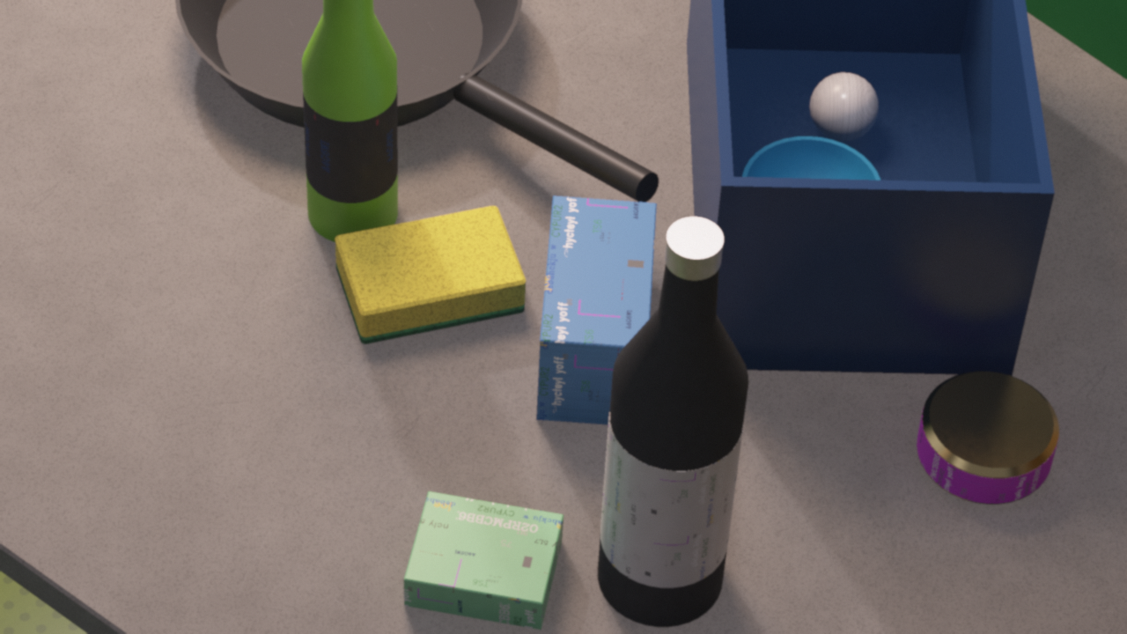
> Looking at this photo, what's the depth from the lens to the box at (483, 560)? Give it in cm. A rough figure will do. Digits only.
179
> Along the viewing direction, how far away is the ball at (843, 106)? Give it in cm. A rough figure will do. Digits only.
203
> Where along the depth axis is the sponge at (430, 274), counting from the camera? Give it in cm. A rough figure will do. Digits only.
194
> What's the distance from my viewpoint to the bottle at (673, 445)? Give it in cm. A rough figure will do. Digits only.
167
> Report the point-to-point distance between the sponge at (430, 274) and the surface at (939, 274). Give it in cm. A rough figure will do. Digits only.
32
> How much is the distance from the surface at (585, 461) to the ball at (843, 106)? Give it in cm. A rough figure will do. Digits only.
33
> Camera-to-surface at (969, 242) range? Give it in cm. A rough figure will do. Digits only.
184
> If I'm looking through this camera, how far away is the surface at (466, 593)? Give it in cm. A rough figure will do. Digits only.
178
